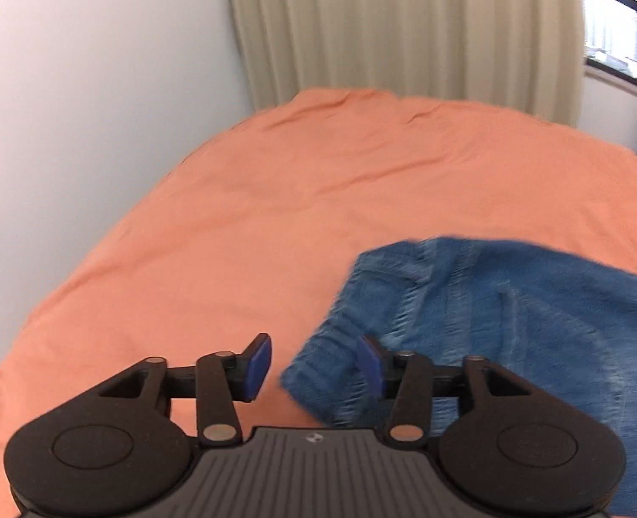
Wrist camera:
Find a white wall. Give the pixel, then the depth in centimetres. (78, 107), 70.2 centimetres
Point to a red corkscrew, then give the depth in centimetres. I don't see any red corkscrew in this image.
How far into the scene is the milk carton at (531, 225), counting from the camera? No milk carton in view, so I can't say.
